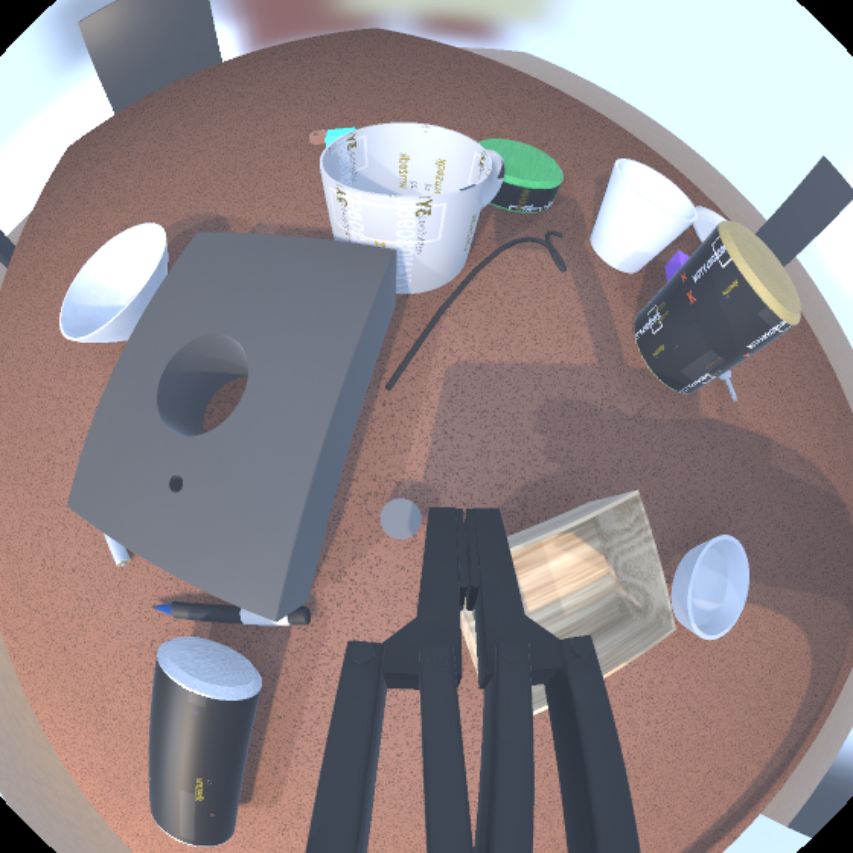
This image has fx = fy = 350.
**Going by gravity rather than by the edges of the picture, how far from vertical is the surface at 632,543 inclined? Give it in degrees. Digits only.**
0

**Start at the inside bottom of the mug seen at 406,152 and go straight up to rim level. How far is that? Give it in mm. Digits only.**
71

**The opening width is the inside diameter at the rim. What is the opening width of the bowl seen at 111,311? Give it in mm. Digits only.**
97

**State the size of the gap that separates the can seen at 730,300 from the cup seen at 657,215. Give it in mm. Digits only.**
28

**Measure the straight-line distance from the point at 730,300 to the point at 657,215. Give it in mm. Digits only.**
89

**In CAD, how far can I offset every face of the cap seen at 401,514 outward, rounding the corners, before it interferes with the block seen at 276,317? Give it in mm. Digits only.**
26

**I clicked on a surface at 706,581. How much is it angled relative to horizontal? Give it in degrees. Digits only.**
0

